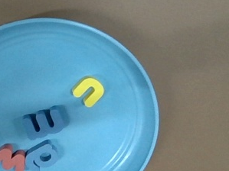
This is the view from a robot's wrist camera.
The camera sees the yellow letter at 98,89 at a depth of 26.4 cm.
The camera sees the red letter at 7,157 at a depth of 27.3 cm.
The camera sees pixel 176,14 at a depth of 26.3 cm.
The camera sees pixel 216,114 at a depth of 30.6 cm.
